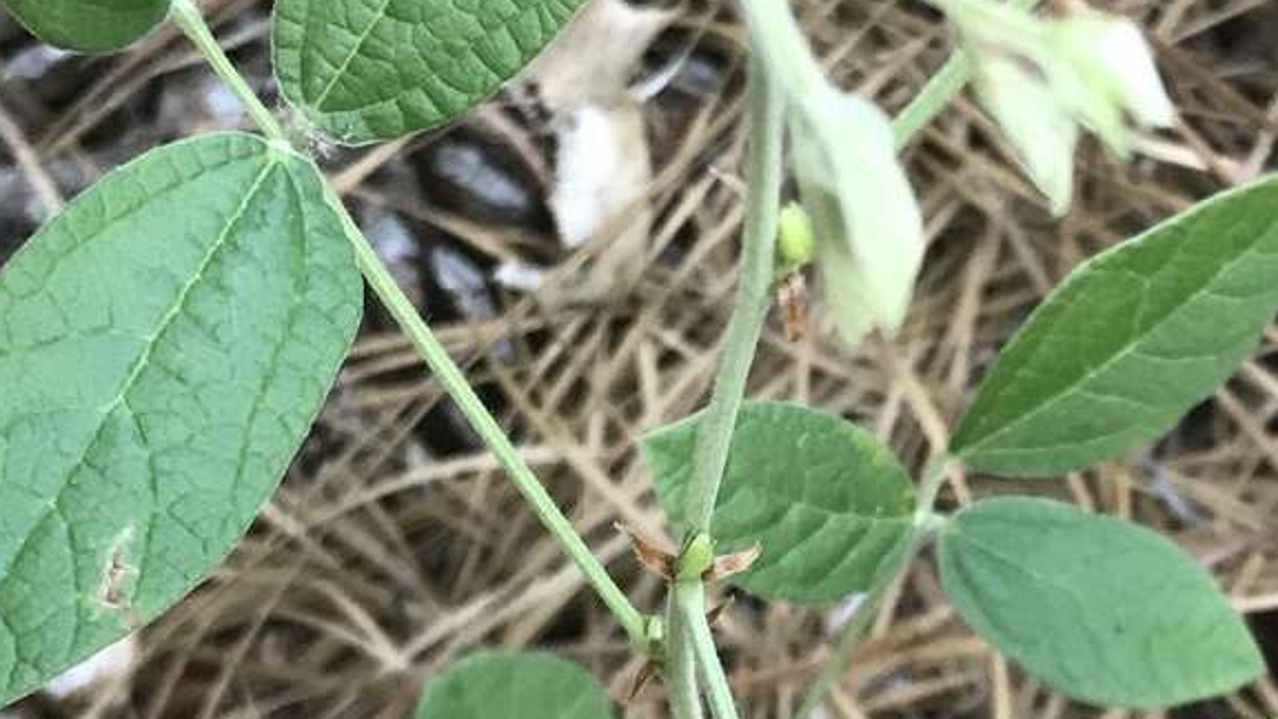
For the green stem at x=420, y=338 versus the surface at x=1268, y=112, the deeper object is the surface at x=1268, y=112.
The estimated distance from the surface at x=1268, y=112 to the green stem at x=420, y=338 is 149 millimetres.
